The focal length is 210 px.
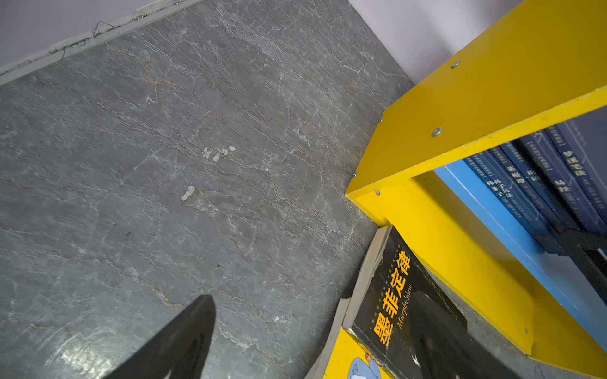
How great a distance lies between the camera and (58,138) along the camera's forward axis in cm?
19.4

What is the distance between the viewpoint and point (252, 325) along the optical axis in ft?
0.74

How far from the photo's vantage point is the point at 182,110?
24.8cm

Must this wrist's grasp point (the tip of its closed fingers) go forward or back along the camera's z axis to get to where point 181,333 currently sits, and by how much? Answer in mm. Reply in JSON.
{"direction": "back", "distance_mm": 22}

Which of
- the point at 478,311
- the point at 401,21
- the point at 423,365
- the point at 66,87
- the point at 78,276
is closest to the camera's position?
the point at 423,365

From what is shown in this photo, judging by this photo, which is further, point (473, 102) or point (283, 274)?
point (283, 274)

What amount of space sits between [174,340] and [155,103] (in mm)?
249

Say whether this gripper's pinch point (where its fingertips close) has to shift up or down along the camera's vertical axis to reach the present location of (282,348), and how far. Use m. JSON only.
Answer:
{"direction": "down", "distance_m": 0.115}

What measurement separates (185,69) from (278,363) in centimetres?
33.4

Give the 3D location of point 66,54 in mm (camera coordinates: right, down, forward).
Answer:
(-240, -122, 212)

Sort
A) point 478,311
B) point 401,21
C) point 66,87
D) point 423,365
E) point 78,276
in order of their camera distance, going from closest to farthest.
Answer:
point 423,365 → point 78,276 → point 66,87 → point 478,311 → point 401,21

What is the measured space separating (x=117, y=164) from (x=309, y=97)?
254 millimetres

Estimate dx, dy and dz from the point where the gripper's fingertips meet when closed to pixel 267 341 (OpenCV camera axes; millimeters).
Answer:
(-42, 105, 135)

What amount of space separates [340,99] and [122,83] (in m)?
0.29

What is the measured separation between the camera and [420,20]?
0.43 m

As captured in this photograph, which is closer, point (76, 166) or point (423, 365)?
point (423, 365)

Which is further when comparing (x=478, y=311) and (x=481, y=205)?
(x=478, y=311)

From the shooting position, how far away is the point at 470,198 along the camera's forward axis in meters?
0.21

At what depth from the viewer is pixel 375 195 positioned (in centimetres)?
33.3

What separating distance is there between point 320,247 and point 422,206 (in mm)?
210

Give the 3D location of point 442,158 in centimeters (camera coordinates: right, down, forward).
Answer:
(12.4, -2.4, 19.7)

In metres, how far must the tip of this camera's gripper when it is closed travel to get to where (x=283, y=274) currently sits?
0.17

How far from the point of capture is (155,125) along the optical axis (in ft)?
0.76

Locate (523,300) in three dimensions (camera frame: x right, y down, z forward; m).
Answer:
(0.452, 0.224, 0.447)

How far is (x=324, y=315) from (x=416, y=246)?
186 mm

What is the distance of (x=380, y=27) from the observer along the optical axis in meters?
0.46

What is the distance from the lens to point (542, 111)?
5.65 inches
